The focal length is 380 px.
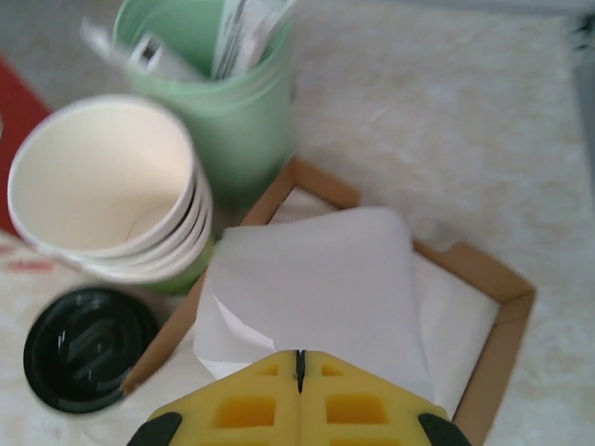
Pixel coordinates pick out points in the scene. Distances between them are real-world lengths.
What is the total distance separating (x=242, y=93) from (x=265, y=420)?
0.605ft

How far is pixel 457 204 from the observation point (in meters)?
0.348

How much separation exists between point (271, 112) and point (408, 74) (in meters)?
0.230

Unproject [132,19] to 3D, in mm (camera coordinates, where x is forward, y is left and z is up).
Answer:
(234, 102, 126)

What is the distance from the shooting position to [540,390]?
0.286 meters

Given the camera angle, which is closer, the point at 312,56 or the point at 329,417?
the point at 329,417

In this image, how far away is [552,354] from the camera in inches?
11.65

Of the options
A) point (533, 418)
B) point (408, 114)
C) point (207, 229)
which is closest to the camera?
point (207, 229)

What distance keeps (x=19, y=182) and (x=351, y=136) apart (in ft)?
0.919

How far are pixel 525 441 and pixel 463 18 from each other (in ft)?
1.438

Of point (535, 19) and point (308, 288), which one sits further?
point (535, 19)

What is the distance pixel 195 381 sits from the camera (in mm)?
248

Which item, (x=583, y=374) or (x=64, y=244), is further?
(x=583, y=374)

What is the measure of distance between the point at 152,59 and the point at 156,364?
0.628ft

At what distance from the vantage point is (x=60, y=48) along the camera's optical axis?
0.421 metres

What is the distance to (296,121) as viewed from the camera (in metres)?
0.384

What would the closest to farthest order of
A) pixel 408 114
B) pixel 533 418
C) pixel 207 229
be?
pixel 207 229, pixel 533 418, pixel 408 114

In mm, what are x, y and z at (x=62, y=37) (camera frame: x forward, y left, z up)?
(427, 266, 210)

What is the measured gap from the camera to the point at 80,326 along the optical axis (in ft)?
0.929

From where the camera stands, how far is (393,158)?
0.367 metres

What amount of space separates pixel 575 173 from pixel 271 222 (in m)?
0.299

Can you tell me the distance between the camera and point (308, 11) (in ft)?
1.461

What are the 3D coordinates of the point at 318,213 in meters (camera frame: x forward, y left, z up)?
(0.332, -0.018, 0.008)
